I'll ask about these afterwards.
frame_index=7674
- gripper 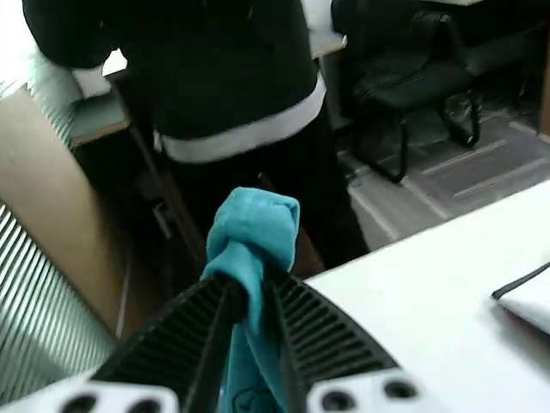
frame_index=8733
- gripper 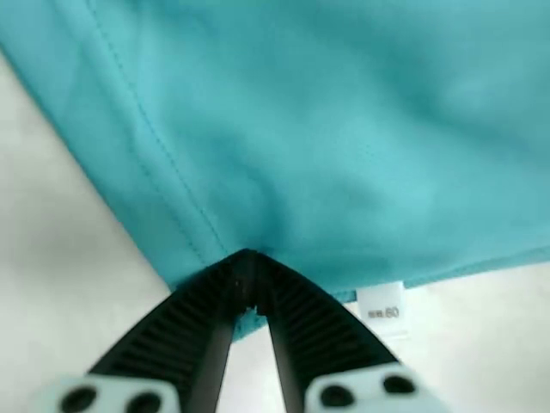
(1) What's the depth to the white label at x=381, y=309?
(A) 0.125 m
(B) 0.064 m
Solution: A
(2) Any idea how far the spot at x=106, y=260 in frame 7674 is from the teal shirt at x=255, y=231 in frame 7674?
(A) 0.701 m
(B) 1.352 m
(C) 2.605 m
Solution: B
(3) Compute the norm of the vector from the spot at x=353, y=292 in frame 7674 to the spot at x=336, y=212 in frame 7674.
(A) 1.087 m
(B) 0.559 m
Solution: B
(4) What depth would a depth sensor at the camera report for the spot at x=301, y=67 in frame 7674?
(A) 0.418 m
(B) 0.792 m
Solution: B
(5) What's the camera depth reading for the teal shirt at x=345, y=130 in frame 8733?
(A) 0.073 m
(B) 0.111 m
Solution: B
